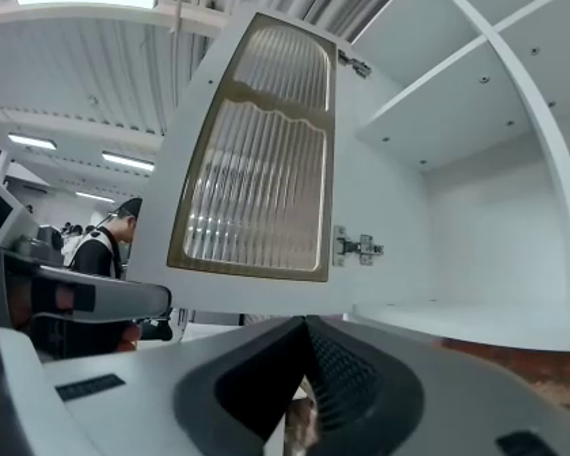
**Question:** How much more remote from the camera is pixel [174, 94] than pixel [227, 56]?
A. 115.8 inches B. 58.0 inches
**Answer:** B. 58.0 inches

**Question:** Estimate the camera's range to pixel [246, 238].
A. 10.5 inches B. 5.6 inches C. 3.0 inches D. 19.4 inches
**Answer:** A. 10.5 inches

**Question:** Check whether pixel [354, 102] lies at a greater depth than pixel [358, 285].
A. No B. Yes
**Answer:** B. Yes

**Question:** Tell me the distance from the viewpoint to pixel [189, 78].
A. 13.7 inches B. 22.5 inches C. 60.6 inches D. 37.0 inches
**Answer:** C. 60.6 inches

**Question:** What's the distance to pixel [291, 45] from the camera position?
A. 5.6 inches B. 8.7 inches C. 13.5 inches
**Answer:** C. 13.5 inches

